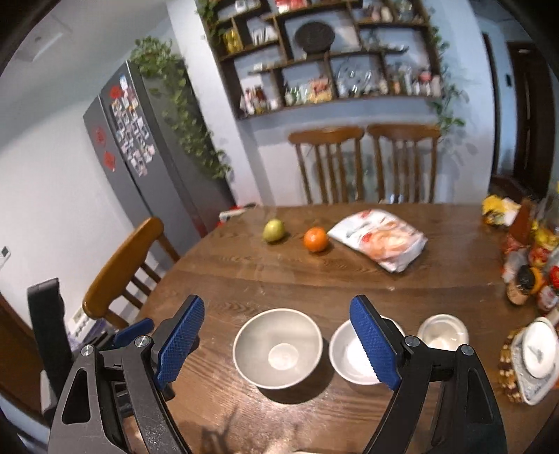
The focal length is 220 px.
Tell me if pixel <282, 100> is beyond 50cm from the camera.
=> Yes
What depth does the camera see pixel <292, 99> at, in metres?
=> Roughly 1.055m from the viewpoint.
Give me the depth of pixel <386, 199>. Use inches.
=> Around 46.7in.
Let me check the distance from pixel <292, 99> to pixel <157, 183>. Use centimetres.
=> Straight line: 95.5cm.
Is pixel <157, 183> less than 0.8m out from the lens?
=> No
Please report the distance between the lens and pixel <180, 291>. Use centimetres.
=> The camera is 52.8cm from pixel <180, 291>.
